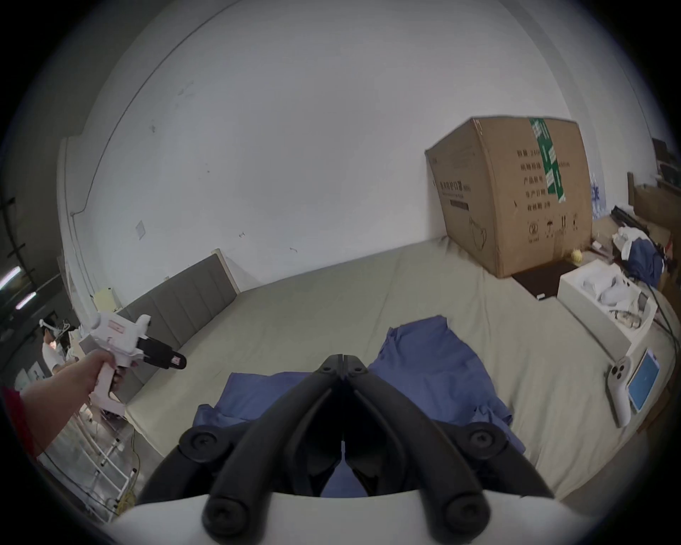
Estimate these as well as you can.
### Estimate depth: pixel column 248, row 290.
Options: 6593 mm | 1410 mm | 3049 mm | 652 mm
1410 mm

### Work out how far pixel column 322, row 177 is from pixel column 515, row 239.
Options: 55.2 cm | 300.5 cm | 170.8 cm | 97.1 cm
97.1 cm

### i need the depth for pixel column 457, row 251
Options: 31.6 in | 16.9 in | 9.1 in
31.6 in

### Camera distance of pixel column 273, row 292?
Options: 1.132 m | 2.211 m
1.132 m

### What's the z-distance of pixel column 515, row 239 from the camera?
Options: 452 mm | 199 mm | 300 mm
452 mm

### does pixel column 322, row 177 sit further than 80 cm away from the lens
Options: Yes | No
Yes

